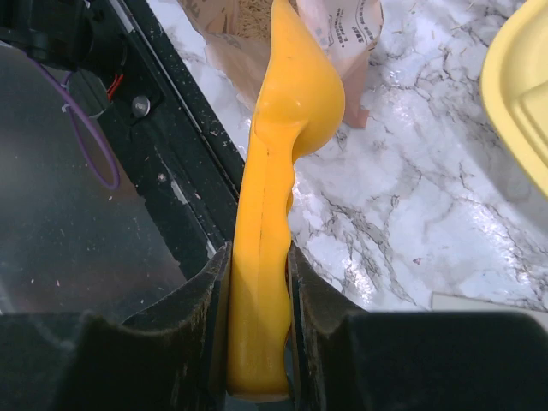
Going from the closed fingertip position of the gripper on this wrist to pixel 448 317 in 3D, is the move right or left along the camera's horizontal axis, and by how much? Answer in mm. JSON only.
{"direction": "right", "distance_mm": 23}

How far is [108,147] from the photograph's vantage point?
486mm

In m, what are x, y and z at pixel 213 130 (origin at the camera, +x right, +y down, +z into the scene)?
(-0.081, -0.099, 0.433)

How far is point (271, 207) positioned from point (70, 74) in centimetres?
51.6

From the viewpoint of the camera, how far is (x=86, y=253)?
516mm

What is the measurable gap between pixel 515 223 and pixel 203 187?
352mm

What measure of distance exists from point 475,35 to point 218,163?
0.312m

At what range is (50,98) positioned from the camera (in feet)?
1.683

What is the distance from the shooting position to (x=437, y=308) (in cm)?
35.3

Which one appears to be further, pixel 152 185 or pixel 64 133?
pixel 64 133

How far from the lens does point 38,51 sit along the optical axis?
35.4cm

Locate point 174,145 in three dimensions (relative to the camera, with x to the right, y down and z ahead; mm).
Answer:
(-137, -84, 452)

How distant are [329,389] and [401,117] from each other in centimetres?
34.9

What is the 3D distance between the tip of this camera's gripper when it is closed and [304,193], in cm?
25.3

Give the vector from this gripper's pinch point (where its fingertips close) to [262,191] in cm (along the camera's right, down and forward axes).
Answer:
(0.0, -2.6, -1.1)

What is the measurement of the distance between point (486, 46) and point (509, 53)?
9.5cm

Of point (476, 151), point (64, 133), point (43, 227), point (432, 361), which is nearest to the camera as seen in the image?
point (432, 361)

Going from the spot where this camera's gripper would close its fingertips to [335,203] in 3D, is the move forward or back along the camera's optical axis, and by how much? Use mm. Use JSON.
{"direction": "forward", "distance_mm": 236}

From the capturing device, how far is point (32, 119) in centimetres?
53.1

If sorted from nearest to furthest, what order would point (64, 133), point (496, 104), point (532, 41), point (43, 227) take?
point (532, 41) → point (496, 104) → point (64, 133) → point (43, 227)

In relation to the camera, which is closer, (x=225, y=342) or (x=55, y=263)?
(x=225, y=342)

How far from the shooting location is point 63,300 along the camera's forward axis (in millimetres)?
541

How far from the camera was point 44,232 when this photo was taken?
0.544 metres

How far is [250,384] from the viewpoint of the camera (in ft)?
0.332

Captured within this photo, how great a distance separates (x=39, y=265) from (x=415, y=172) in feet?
1.945

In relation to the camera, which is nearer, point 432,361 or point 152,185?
point 432,361

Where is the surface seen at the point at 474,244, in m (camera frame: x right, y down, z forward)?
(0.203, 0.038, 0.341)
